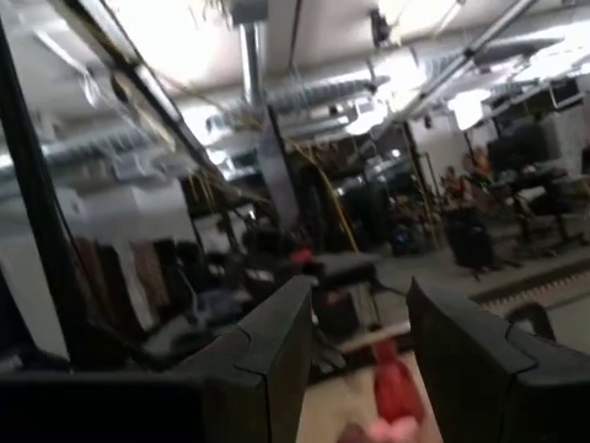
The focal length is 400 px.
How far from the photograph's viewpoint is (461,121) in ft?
17.84

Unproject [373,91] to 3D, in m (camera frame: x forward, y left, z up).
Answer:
(5.065, -1.008, 1.666)

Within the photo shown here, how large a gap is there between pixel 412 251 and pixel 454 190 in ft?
3.40

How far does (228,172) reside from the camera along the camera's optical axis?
548.2 cm

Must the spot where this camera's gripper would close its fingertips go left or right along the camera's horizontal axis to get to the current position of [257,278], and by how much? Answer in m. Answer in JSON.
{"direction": "left", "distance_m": 0.076}

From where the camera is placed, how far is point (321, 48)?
451.7 cm

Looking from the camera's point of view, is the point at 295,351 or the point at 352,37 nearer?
the point at 295,351

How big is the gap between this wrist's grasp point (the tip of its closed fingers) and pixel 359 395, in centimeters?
60.9

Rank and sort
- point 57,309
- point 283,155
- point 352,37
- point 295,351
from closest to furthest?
point 295,351 < point 57,309 < point 283,155 < point 352,37

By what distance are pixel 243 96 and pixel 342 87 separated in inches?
48.07

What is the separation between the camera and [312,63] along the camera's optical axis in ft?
15.77

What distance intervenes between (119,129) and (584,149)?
209.86 inches

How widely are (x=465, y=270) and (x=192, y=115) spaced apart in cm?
373.3

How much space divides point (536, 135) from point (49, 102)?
5.22m

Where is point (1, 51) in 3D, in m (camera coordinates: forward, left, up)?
(0.741, 0.516, 0.301)

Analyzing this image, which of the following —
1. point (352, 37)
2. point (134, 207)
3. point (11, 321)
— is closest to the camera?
point (11, 321)

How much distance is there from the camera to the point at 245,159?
551.7cm

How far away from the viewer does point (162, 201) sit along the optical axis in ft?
18.27

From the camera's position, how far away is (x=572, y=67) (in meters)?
5.04

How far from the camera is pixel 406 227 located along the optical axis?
5.61 m

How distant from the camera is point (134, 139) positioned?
15.690ft

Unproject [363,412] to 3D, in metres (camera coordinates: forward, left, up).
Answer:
(0.592, -0.103, -0.289)

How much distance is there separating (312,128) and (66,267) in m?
5.40

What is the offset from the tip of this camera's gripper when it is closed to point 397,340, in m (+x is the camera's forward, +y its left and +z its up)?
(0.705, -0.195, -0.228)

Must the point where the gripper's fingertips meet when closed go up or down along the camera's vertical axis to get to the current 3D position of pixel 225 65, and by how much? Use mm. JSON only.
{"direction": "up", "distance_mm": 1638}

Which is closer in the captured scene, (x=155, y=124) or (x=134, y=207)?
(x=155, y=124)

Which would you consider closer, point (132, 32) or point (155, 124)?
point (132, 32)
